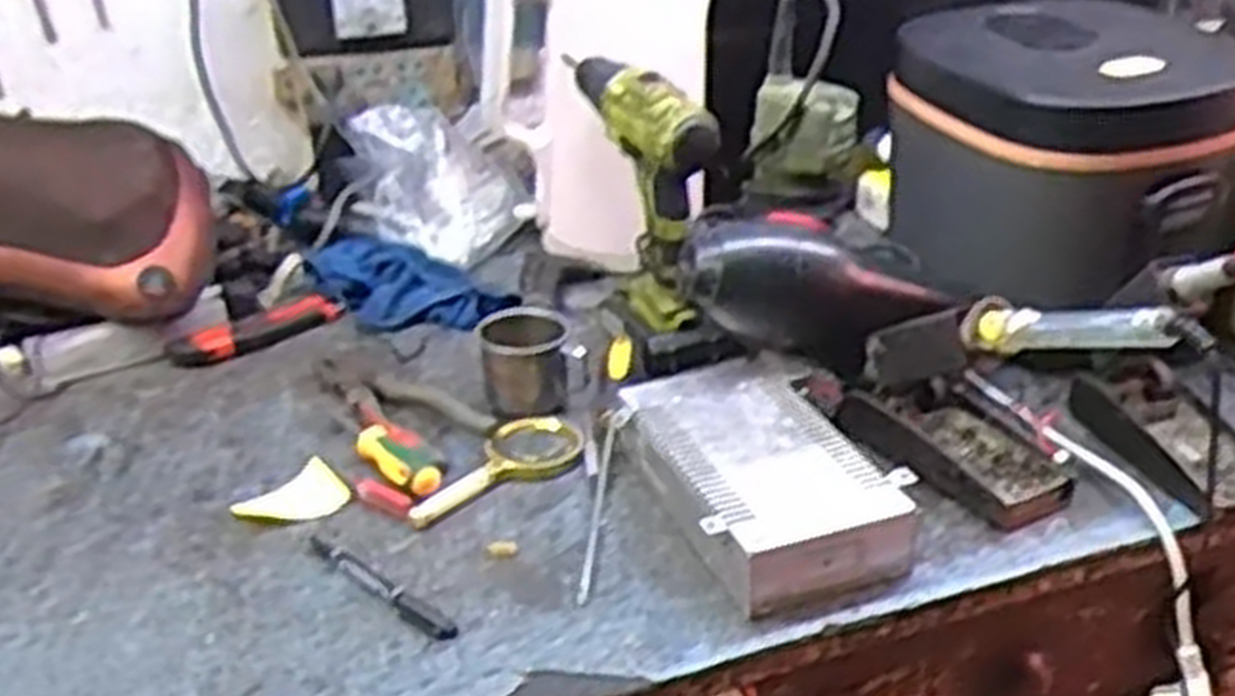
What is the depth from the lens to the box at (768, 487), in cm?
89.4
